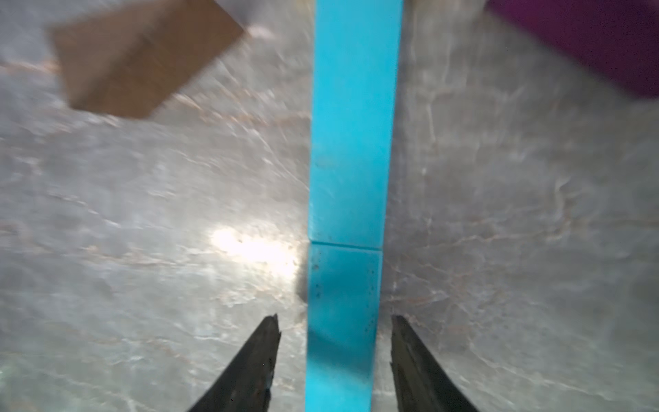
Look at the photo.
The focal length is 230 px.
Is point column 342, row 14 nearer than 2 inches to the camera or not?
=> nope
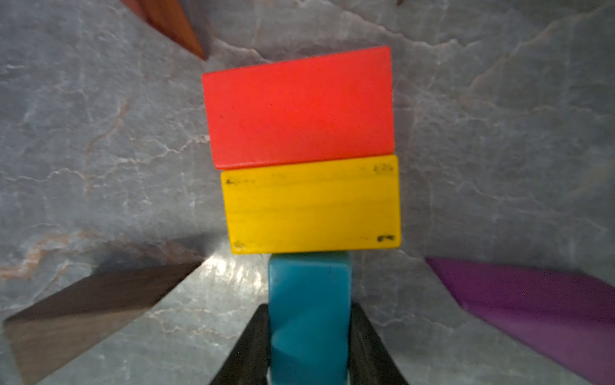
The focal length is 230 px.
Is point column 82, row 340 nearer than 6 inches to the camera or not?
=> yep
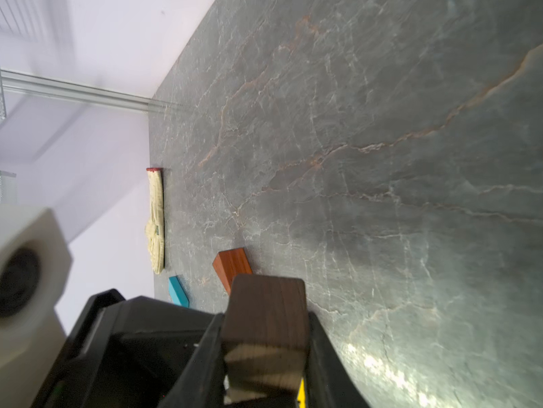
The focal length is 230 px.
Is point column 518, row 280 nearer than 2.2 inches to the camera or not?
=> nope
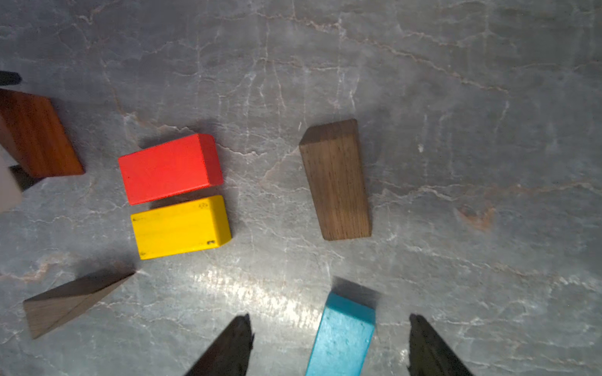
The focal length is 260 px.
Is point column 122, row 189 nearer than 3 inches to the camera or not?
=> nope
